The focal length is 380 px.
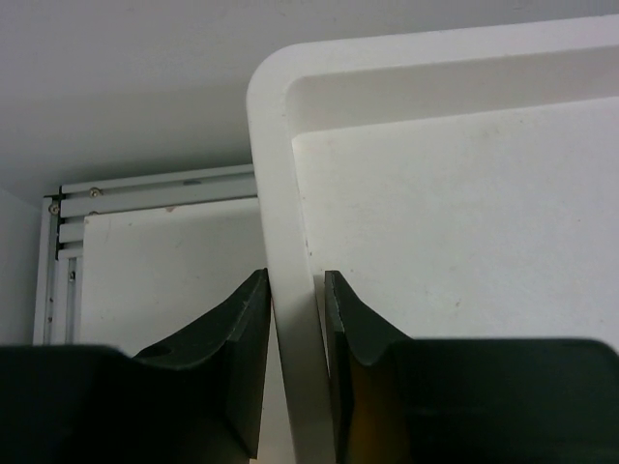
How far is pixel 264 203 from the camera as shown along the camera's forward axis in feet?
0.450

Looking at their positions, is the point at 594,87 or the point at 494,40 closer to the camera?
the point at 494,40

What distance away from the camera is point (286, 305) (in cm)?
13.0

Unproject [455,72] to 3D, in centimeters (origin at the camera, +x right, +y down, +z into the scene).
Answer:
(5.7, -6.6, 15.0)

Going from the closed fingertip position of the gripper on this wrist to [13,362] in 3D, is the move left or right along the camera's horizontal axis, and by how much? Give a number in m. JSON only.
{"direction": "left", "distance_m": 0.021}

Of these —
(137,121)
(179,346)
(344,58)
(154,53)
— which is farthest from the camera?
(137,121)

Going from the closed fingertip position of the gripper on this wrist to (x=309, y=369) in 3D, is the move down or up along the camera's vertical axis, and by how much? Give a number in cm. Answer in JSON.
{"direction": "down", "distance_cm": 2.8}

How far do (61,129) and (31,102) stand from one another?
1.47 inches

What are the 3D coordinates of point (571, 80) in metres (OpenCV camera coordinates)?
(0.114, -0.069, 0.165)

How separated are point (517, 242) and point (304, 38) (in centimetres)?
23.7

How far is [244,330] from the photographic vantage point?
9.0cm

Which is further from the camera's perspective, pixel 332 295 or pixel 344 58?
pixel 344 58

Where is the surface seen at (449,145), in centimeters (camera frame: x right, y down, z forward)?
(6.4, -4.3, 17.5)

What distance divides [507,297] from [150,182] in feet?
1.278

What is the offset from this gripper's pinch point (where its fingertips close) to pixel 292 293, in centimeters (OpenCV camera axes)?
(-0.1, 0.3, -1.8)

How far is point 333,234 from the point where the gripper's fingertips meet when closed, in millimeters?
28

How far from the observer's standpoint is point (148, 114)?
363 mm

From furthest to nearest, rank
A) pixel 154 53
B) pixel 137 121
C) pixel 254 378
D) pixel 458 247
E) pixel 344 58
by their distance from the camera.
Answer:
pixel 137 121
pixel 154 53
pixel 458 247
pixel 344 58
pixel 254 378

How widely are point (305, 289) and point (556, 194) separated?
5.00 inches

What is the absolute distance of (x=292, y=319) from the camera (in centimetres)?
13.0

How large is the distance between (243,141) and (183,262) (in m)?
0.148

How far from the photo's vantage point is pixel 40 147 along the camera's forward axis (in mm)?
384

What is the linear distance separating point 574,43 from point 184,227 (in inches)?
13.99

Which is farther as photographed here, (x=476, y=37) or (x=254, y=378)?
(x=476, y=37)

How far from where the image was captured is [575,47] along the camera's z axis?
147 millimetres

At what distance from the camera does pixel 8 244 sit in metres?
0.429

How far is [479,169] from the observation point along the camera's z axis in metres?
0.173
